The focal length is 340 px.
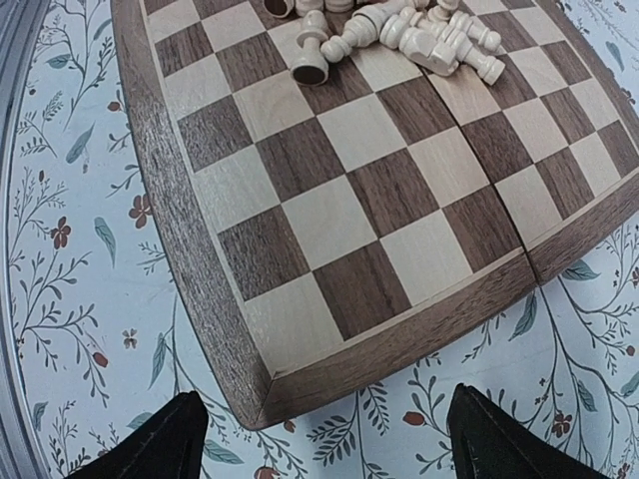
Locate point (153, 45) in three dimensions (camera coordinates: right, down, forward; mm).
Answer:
(-95, -109, 156)

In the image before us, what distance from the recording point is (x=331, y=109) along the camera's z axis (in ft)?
0.477

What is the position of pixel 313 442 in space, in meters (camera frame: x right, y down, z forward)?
(-0.004, 0.099, 0.145)

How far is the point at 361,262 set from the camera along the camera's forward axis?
0.437ft

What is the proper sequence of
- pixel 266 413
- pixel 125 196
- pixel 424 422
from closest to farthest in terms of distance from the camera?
pixel 266 413, pixel 424 422, pixel 125 196

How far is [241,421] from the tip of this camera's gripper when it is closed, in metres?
0.050

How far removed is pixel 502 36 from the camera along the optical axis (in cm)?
15.3

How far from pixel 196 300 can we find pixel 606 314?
0.223 meters

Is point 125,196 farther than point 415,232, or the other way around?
point 125,196

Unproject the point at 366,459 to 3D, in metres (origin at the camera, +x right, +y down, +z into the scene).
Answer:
(0.022, 0.109, 0.142)

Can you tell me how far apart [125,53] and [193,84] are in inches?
2.35

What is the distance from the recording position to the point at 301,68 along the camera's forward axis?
0.137 m

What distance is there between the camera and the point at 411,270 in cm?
13.2

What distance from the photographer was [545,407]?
0.468ft

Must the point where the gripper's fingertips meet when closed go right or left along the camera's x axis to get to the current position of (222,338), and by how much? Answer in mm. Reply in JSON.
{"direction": "left", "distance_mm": 41}

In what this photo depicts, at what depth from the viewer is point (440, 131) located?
0.142 m

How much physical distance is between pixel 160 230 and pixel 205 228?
0.022m

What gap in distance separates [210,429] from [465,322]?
0.131 meters

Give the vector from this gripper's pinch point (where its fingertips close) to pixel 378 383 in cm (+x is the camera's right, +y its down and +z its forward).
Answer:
(2.6, 1.7, 5.6)

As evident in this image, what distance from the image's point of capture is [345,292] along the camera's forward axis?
13.1 centimetres

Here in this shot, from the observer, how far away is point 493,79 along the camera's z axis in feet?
0.459

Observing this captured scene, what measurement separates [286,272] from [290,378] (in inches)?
1.66

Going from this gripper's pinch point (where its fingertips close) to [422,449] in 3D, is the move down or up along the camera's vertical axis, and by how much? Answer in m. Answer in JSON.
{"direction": "down", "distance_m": 0.054}

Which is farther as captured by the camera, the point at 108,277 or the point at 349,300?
the point at 108,277

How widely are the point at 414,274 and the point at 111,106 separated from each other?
20.4 centimetres

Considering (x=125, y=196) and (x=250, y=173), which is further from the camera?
(x=125, y=196)

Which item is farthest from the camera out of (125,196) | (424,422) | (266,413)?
(125,196)
